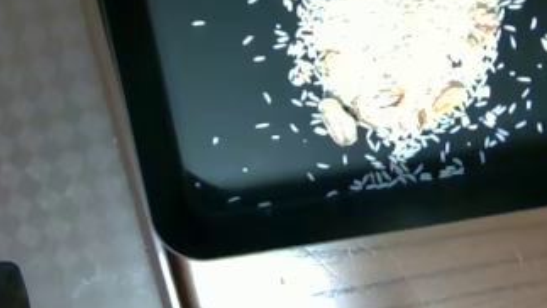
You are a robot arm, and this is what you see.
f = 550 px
Q: Could you estimate how far point (x=249, y=61) is from the camera?
A: 11.3 in from the camera.
Q: Depth estimate for point (x=92, y=99), please.
A: 11.7 in, roughly.
Q: Report the depth value at point (x=158, y=44).
A: Approximately 11.4 in.
Q: What distance separates point (x=337, y=247) from the camera?
A: About 12.3 in.
Q: What's the range from the camera to point (x=276, y=36)?
A: I'd estimate 11.2 in.
Q: What distance separates point (x=73, y=268) from the camera?
A: About 12.6 in from the camera.
Q: Measure the straight-line distance from point (x=92, y=99) to point (x=73, y=268).
A: Roughly 3.9 in.
